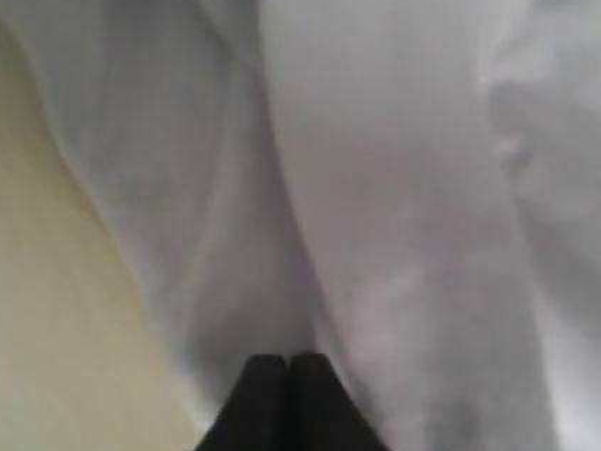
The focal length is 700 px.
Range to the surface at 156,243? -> Estimated at 13.3 centimeters.
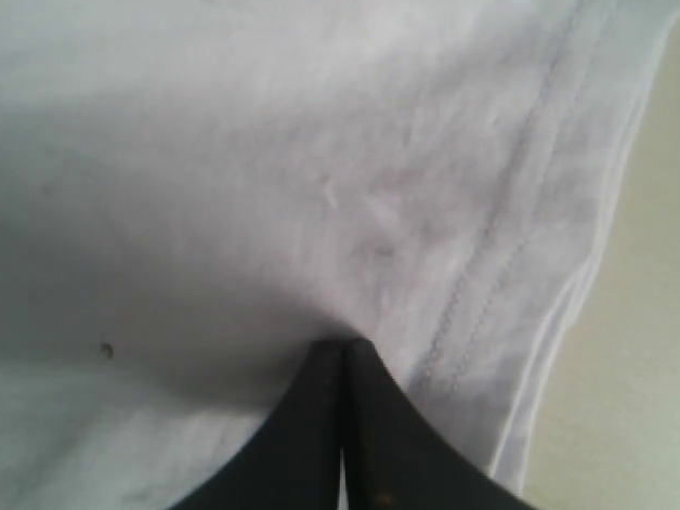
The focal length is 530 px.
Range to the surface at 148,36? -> Estimated at 9.8 centimeters.
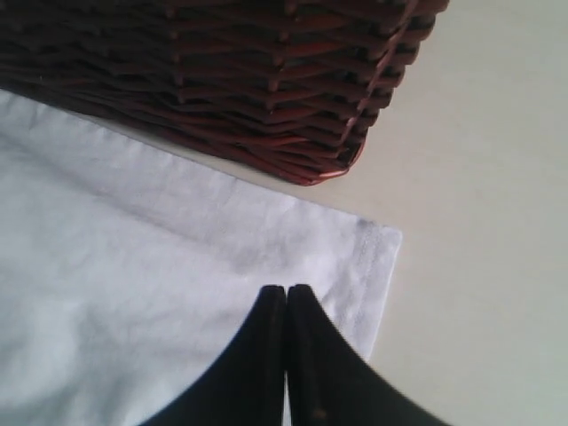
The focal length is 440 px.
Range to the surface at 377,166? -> Estimated at 26.8 centimeters.
